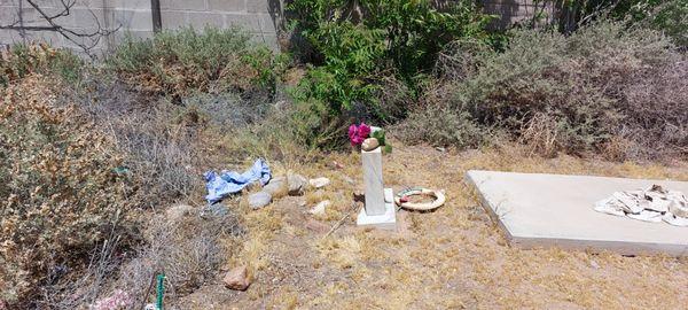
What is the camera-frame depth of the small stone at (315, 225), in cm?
328.9
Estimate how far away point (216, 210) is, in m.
3.256
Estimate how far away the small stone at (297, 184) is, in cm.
368.8
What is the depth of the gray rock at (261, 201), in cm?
348.6
